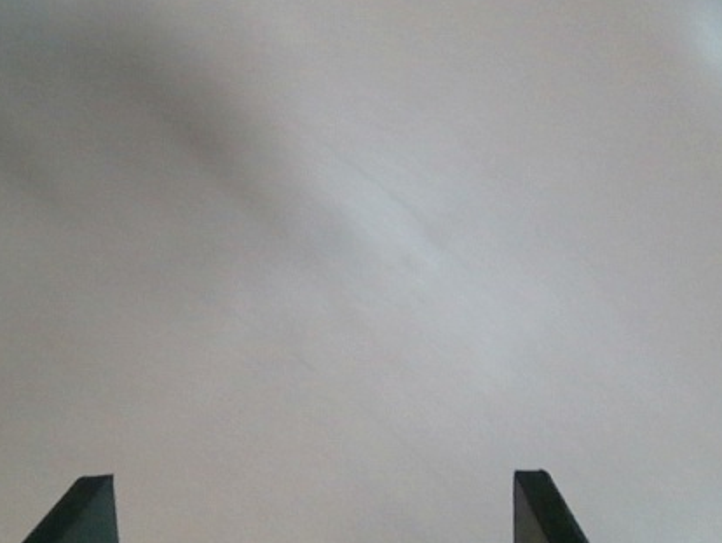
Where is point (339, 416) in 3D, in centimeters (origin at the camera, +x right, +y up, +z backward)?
(-1.2, -8.2, -38.7)

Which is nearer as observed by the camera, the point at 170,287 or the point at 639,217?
the point at 170,287

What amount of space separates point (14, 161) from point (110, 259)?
0.067 meters

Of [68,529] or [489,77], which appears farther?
[489,77]

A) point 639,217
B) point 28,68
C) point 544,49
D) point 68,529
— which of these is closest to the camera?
point 68,529

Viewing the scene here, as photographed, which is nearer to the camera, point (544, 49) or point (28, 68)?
point (28, 68)

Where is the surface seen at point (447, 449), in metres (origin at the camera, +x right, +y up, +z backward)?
(0.051, -0.104, -0.401)

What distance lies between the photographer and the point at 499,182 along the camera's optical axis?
1.211 feet

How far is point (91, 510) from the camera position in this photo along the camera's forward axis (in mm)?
138

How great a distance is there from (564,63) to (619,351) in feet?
0.561

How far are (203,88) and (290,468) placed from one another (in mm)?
215

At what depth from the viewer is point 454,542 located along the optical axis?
41.5cm

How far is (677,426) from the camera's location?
419 millimetres

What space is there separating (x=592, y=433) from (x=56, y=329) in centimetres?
31.2

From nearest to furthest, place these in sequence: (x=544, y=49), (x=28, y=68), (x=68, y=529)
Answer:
1. (x=68, y=529)
2. (x=28, y=68)
3. (x=544, y=49)

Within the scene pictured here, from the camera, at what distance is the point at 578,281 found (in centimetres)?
38.9

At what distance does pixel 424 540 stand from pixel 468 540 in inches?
1.07

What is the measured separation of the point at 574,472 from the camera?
416 mm

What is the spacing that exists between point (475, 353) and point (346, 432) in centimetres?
8.6

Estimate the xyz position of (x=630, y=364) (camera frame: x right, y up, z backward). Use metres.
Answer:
(0.161, -0.055, -0.405)

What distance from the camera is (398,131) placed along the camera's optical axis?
1.166 ft

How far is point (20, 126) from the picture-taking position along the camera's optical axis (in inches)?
12.98

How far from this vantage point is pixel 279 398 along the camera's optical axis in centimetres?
38.0
